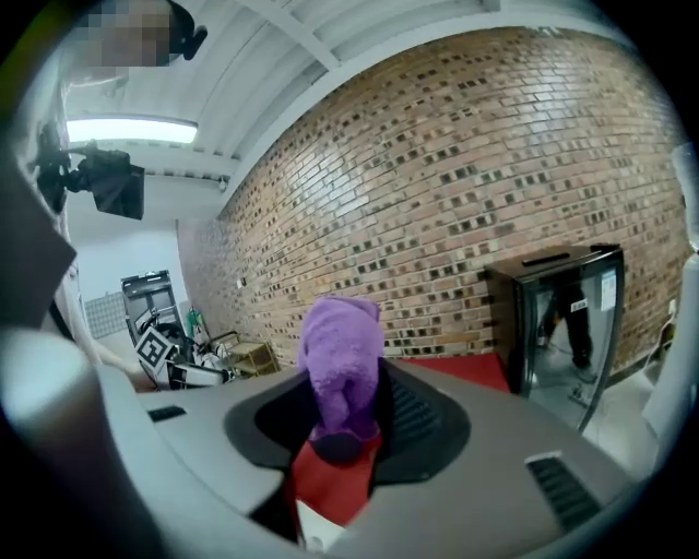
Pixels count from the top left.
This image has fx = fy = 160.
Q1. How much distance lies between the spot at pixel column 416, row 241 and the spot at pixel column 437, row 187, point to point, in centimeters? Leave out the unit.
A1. 29.0

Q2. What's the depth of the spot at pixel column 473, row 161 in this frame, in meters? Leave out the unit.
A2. 0.563

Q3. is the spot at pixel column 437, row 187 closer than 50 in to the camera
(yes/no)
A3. yes

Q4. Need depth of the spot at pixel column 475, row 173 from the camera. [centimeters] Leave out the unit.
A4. 57.3

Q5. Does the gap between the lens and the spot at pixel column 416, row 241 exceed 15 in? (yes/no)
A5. yes

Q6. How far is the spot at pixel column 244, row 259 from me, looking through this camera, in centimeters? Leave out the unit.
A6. 168.8

